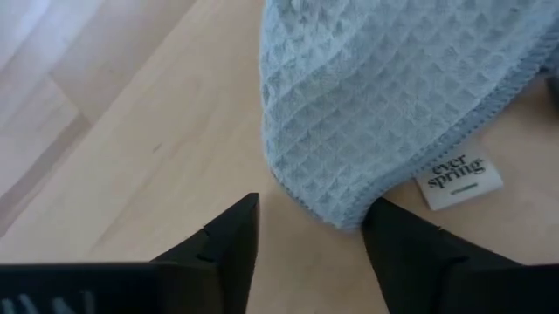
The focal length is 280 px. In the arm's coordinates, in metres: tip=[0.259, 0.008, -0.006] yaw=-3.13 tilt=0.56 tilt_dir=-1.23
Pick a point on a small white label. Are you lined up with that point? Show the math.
Small white label: pixel (457, 181)
Going straight down, the gripper lands at: (308, 209)
Gap right in the image ≈ 0.056 m
Gap up in the image ≈ 0.009 m
Image right, in the arm's axes = (cos(yaw), sin(yaw)) = (cos(-3.13), sin(-3.13)) = (-1.000, -0.012)
Image up, in the arm's axes = (-sin(yaw), cos(yaw)) = (0.012, -1.000)
Move = gap right · image right + gap up · image up = 0.056 · (-1.000, -0.012) + 0.009 · (0.012, -1.000) = (-0.056, -0.010) m
Goal = tip + move = (0.259, 0.008) + (-0.056, -0.010) = (0.203, -0.002) m
Length of the move = √((-0.056)² + (-0.010)²) = 0.057 m
Lined up (within 0.02 m)? 0.057 ≥ 0.02, so no
